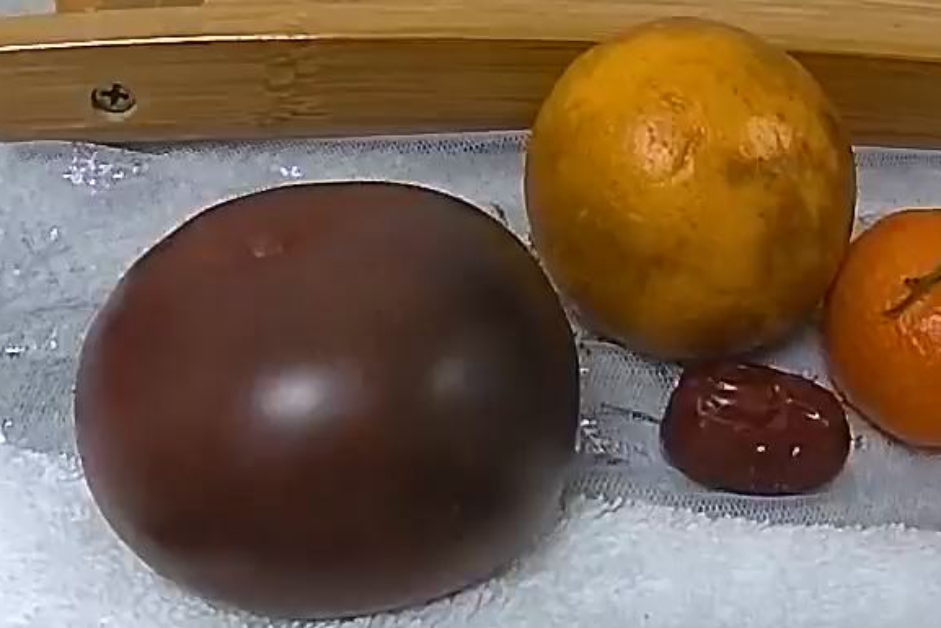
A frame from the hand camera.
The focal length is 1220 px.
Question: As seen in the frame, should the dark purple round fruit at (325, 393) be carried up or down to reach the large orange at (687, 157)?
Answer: up

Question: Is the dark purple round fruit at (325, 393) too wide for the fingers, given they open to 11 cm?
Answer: No

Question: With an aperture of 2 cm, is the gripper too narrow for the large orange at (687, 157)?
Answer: Yes

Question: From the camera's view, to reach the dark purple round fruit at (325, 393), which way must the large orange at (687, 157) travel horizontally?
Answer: left

